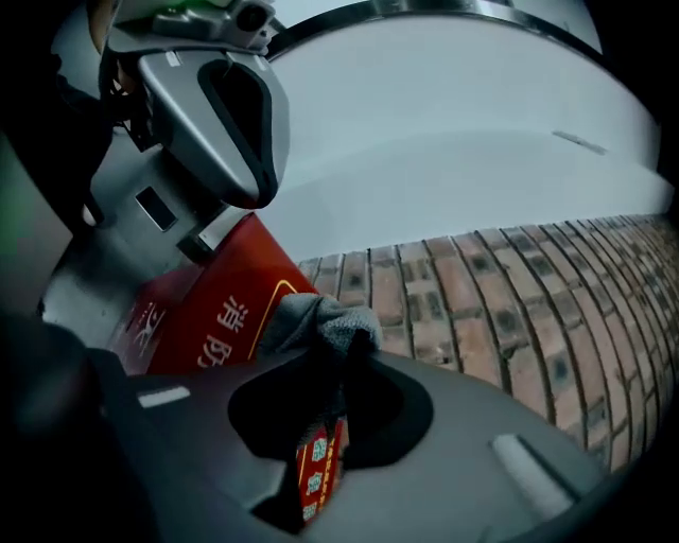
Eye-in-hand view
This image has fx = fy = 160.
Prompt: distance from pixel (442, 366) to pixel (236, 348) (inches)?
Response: Just about 8.7 in.

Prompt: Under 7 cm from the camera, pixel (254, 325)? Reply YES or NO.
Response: NO

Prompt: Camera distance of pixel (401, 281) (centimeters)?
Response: The camera is 27.0 cm from pixel (401, 281).

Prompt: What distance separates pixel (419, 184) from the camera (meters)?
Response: The camera is 0.282 m from pixel (419, 184).

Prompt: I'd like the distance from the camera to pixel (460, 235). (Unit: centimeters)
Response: Pixel (460, 235) sits about 28.6 cm away.

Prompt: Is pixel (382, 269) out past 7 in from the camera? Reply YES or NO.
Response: YES

